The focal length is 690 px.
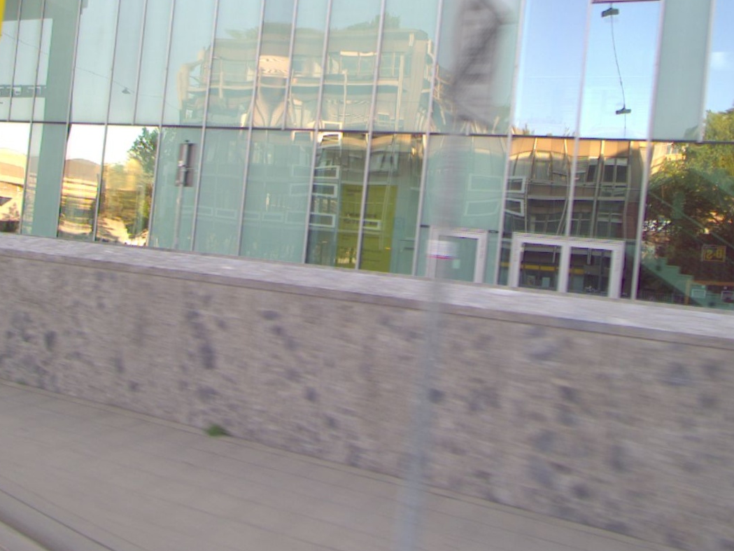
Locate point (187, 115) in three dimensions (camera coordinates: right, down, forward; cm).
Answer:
(-514, -440, 1939)

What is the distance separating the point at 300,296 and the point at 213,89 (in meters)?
15.4

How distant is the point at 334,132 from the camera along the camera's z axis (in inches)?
704

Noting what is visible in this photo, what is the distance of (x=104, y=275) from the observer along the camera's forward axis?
5.70 meters

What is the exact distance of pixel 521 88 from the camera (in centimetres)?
332

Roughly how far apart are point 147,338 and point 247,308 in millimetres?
950

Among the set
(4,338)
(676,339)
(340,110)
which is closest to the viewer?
(676,339)

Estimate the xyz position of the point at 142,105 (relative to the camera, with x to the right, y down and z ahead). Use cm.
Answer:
(-662, -481, 1992)

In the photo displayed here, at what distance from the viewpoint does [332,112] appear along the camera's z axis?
705 inches

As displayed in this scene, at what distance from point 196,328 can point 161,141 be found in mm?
15552

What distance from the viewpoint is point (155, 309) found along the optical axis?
5494 mm

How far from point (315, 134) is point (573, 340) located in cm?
1436

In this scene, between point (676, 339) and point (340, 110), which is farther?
point (340, 110)

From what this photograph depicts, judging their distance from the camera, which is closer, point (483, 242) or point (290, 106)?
point (483, 242)

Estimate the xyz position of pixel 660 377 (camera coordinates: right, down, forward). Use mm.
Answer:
(1759, 590, 4255)

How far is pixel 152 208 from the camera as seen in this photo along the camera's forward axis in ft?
64.8

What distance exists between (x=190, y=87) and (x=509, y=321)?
16885mm

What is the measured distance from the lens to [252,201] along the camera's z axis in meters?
18.6

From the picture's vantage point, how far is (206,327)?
534 cm

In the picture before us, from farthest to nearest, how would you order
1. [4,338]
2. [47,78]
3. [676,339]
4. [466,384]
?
[47,78] → [4,338] → [466,384] → [676,339]

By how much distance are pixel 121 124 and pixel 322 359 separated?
56.8 feet

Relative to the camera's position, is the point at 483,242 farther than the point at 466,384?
Yes

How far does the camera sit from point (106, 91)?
2039cm
